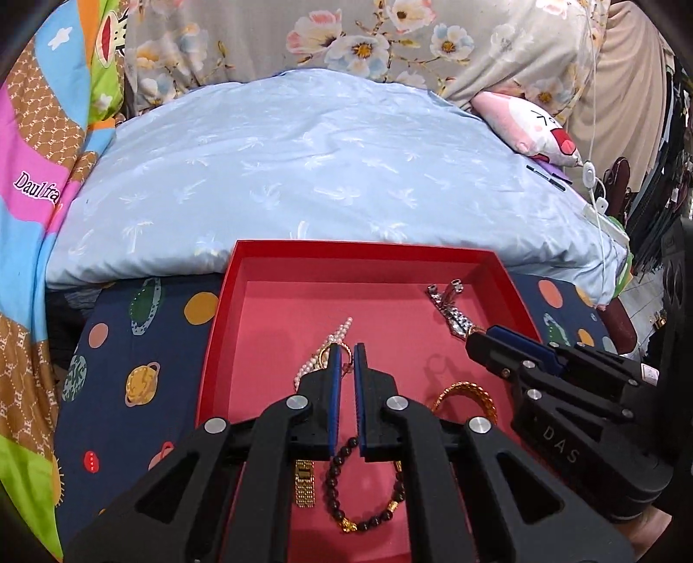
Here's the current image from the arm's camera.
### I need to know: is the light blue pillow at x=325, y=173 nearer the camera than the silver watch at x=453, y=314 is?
No

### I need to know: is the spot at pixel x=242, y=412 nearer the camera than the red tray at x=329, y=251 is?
Yes

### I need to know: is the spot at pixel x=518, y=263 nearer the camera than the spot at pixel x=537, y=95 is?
Yes

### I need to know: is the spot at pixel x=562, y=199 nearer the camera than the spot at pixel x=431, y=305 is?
No

